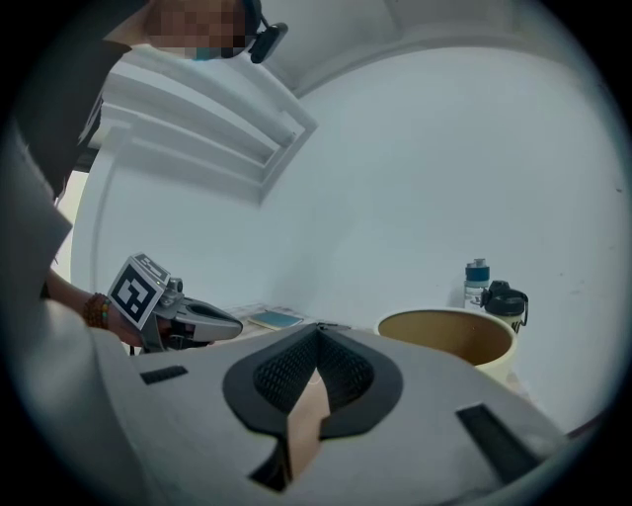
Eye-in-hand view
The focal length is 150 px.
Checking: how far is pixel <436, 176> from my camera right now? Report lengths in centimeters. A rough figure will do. ~43 cm
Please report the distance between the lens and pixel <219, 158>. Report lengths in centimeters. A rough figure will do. ~82 cm
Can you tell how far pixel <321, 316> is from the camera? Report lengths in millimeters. ~672 mm
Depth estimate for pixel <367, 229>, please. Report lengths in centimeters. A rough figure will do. ~58 cm
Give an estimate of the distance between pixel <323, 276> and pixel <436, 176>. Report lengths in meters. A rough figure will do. ~0.63 m
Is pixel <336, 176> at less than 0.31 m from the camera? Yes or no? No
